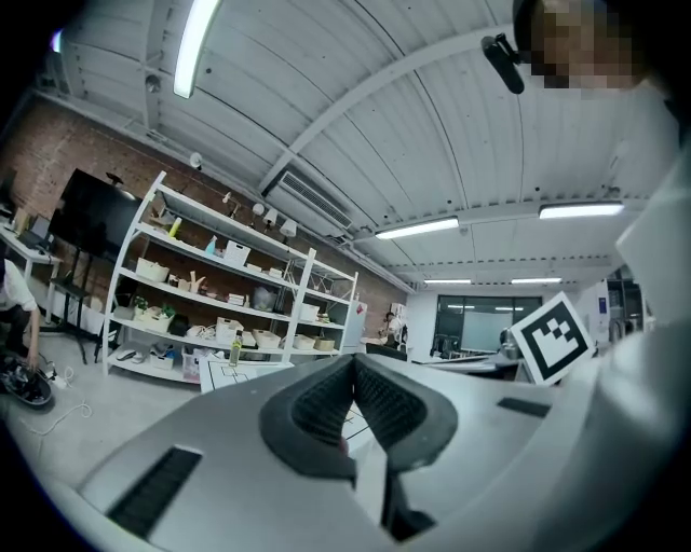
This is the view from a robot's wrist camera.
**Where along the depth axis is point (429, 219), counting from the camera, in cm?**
227.4

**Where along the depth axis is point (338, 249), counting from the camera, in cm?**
336.3

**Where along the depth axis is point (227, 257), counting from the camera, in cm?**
149.9

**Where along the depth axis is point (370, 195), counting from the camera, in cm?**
218.7

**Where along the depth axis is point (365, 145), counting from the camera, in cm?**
145.2

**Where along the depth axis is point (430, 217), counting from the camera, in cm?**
226.8

